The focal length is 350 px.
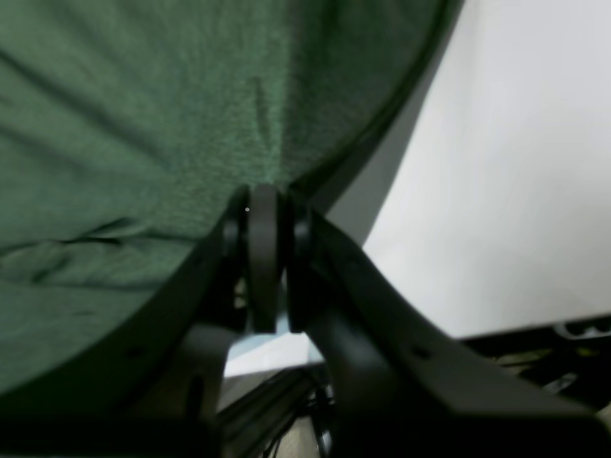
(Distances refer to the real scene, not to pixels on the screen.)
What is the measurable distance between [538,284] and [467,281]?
0.03m

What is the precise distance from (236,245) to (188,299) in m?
0.02

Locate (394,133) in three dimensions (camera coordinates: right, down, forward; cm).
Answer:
(4.3, -4.6, 16.9)

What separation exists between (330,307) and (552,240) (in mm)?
117

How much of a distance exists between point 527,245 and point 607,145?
0.166ft

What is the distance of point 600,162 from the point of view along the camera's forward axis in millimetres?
144

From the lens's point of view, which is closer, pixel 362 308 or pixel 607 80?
pixel 362 308

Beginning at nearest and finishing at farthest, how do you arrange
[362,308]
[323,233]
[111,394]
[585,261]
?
[111,394]
[362,308]
[323,233]
[585,261]

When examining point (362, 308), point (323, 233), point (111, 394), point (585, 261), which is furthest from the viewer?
point (585, 261)

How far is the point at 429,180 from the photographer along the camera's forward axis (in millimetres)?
165

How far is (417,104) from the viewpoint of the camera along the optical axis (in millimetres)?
169

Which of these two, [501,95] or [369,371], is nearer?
[369,371]

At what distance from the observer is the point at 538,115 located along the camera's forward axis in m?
0.15

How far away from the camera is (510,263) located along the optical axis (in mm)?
150

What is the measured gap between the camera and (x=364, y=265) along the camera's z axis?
8.2 cm

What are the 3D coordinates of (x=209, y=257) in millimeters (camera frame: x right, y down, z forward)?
(-24, 7, 85)

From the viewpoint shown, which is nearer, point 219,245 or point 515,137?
point 219,245

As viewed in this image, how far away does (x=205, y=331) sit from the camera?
72mm

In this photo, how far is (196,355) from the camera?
6.7 centimetres

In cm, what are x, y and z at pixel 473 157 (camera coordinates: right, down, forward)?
(7.6, -3.2, 16.0)

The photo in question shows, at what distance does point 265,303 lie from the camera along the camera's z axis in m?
0.10

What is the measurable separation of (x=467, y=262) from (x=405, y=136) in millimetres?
65

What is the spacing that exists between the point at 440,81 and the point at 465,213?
0.212 feet
